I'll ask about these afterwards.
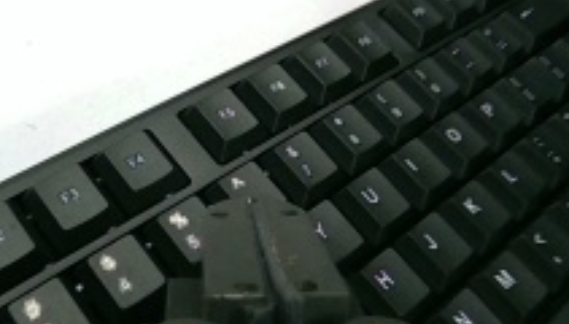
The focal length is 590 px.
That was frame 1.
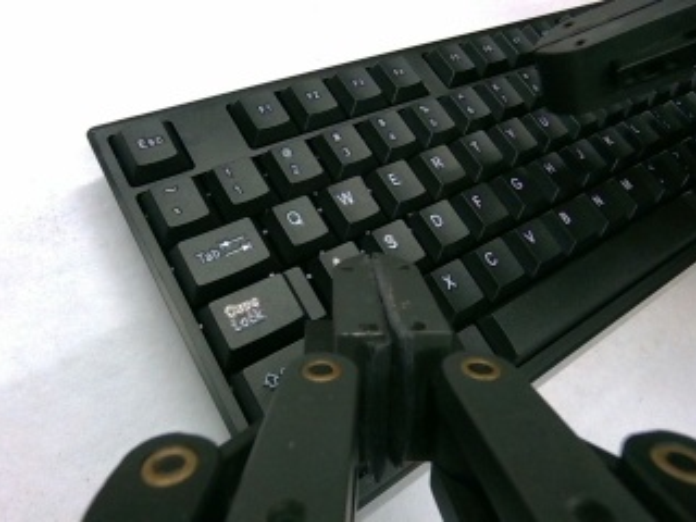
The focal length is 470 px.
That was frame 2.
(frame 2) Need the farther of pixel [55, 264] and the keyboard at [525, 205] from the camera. The keyboard at [525, 205]
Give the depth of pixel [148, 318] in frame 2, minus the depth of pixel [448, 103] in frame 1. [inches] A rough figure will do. -2 inches
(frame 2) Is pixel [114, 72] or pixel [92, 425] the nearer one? Pixel [92, 425]
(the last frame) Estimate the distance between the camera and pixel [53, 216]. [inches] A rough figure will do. Roughly 6 inches
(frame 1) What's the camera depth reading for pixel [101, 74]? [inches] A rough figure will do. Roughly 7 inches
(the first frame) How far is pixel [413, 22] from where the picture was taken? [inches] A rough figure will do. Roughly 8 inches
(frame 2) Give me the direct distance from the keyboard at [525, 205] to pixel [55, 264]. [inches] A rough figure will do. Roughly 6 inches
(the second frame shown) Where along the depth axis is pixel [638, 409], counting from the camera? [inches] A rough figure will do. Roughly 6 inches
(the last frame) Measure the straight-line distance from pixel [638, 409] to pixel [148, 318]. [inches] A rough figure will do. Roughly 6 inches
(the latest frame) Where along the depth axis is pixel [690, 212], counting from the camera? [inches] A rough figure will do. Roughly 7 inches
